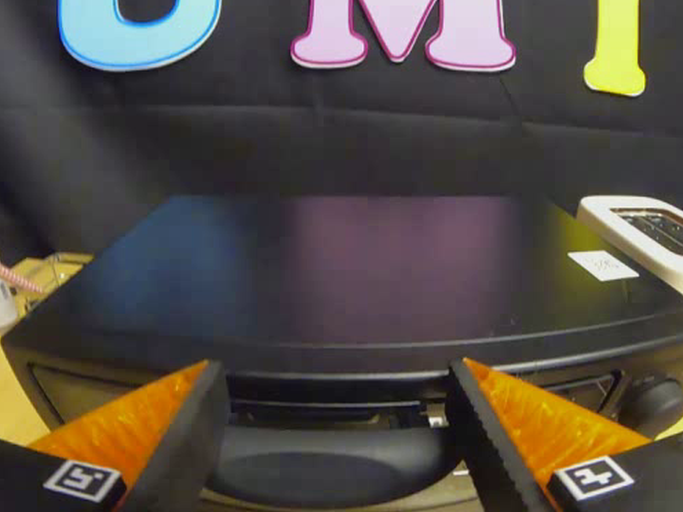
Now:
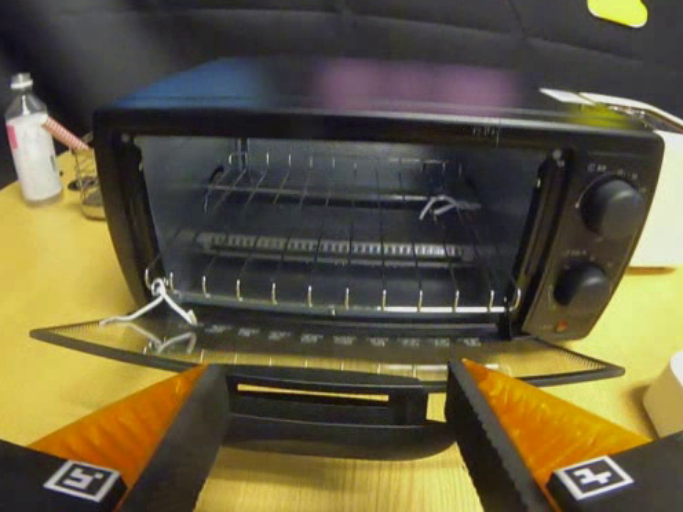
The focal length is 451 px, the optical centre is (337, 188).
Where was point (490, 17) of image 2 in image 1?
[481, 102]
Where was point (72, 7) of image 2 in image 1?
[21, 98]
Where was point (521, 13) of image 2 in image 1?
[513, 94]
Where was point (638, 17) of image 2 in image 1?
[636, 84]
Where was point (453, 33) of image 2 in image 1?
[440, 124]
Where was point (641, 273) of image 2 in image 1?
hidden
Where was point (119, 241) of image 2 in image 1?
hidden
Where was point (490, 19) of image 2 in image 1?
[481, 105]
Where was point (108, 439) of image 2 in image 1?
on the gripper
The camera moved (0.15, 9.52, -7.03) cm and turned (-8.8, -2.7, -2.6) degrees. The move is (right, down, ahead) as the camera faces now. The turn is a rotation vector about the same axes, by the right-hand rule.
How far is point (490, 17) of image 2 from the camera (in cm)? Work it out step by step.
Match in image 1: (481, 102)
Lens distortion: too large to triangulate
Depth by eye ≈ 70.2 cm
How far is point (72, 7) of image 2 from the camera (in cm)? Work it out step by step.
Match in image 1: (21, 98)
Lens distortion: too large to triangulate
Depth by eye ≈ 65.7 cm
